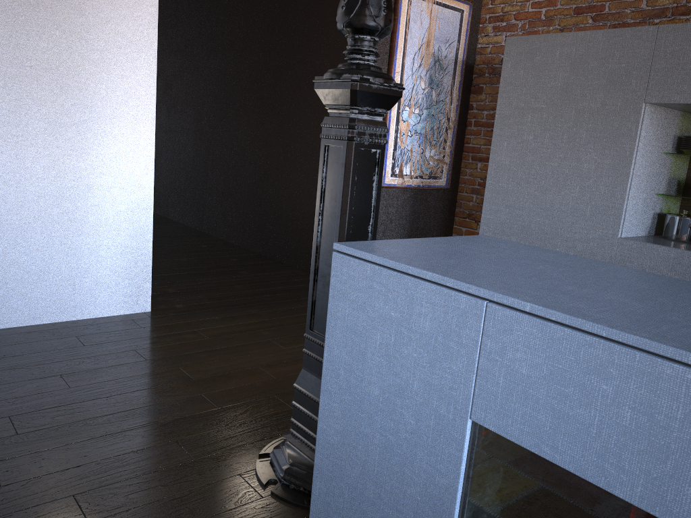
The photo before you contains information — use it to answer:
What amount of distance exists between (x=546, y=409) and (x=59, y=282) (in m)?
2.81

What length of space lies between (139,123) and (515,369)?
2.73 meters

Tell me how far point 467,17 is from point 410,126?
981 millimetres

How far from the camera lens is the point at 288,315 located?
369 cm

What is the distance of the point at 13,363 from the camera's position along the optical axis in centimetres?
263

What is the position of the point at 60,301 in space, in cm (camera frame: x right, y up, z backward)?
(-152, -21, -318)

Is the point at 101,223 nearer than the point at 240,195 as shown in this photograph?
Yes

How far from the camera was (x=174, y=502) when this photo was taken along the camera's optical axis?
1.78 metres

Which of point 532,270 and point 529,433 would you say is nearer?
point 529,433

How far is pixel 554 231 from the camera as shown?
3.58 m

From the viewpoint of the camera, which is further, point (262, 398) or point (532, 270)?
point (262, 398)

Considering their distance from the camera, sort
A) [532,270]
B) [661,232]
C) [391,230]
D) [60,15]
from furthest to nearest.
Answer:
1. [391,230]
2. [661,232]
3. [60,15]
4. [532,270]

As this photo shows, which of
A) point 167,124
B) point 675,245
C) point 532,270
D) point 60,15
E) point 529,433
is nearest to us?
point 529,433

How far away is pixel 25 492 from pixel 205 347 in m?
1.32

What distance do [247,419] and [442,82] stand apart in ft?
10.4

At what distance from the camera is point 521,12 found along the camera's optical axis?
446 centimetres

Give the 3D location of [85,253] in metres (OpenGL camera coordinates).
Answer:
(-1.40, 0.05, -3.21)

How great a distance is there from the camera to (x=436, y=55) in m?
4.45

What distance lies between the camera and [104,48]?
305cm

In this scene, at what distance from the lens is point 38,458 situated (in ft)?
6.35

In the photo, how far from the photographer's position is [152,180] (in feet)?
11.0

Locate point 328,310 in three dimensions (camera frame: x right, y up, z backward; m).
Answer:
(-0.04, -0.12, -1.55)

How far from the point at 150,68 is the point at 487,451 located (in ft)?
9.20
